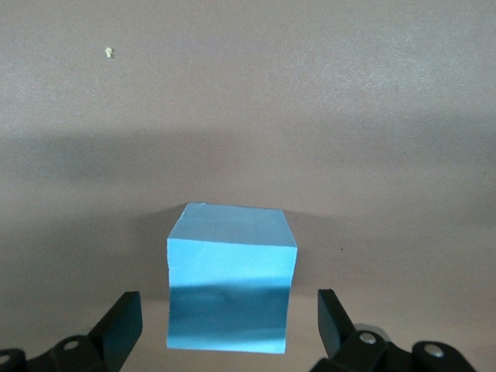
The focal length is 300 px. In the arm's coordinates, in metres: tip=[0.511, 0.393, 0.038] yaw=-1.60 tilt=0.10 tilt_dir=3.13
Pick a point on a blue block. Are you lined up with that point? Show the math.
Blue block: pixel (230, 279)
Where the gripper would land: (230, 296)
Gap right in the picture ≈ 0.001 m
Gap up in the picture ≈ 0.023 m
Picture right, in the arm's axes = (cos(yaw), sin(yaw)) = (cos(-1.60), sin(-1.60)) = (-0.029, -1.000)
Picture up, in the arm's axes = (-sin(yaw), cos(yaw)) = (1.000, -0.029)
Move = gap right × picture right + gap up × picture up = 0.001 × (-0.029, -1.000) + 0.023 × (1.000, -0.029) = (0.023, -0.002) m
New position = tip + move = (0.511, 0.393) + (0.023, -0.002) = (0.534, 0.391) m
Length of the move = √(0.023² + (-0.002)²) = 0.023 m
Lined up (within 0.02 m)? 0.023 ≥ 0.02, so no
